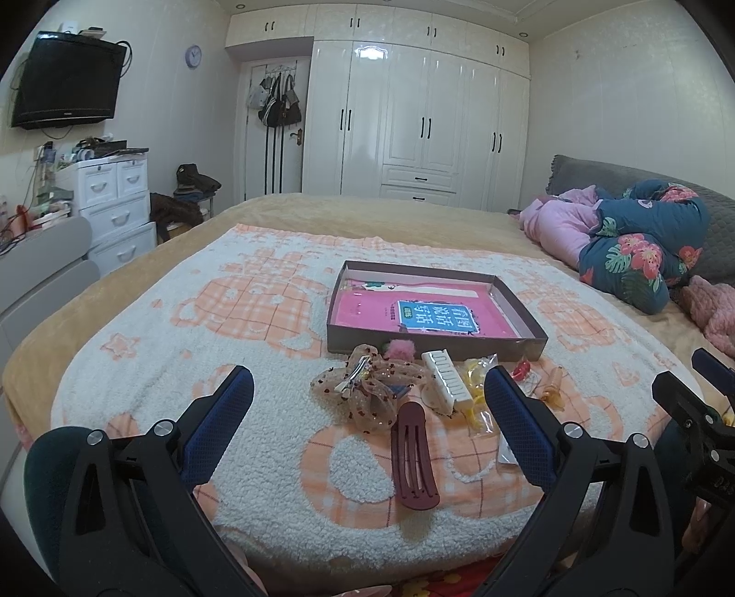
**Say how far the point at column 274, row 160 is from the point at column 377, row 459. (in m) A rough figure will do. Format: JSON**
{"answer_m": 3.5}

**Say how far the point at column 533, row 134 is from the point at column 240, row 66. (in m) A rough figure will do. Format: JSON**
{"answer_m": 3.5}

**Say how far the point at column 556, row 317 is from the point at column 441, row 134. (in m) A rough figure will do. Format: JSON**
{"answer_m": 2.6}

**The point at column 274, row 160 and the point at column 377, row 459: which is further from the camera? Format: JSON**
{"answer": "point at column 274, row 160"}

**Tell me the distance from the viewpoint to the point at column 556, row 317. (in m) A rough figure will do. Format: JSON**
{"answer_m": 0.5}

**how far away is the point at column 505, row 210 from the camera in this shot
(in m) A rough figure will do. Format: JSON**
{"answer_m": 2.8}

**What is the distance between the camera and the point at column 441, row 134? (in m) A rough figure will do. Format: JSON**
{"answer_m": 2.5}

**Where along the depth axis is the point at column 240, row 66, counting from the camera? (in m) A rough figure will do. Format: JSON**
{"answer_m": 2.4}

